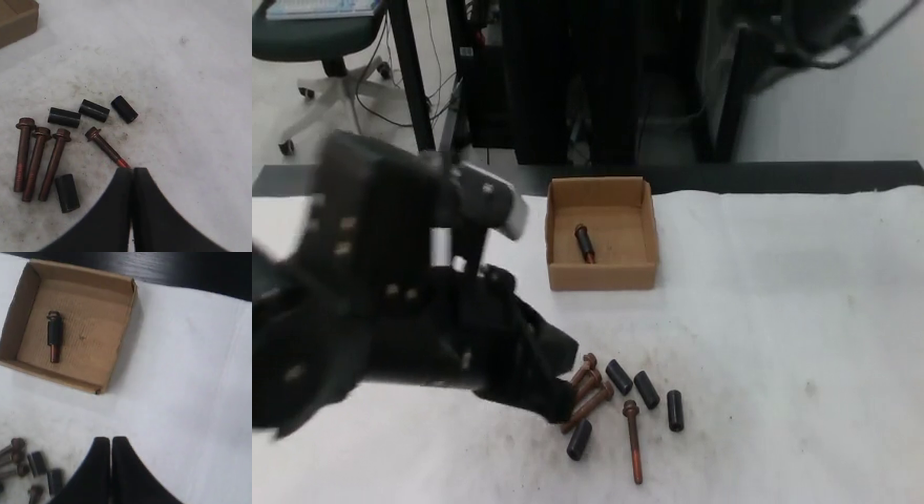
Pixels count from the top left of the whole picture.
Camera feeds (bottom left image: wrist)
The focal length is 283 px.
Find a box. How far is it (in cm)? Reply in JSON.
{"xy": [47, 374], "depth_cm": 38.6}
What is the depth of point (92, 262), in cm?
42.2
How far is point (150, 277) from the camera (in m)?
0.40
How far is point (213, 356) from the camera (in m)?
0.36
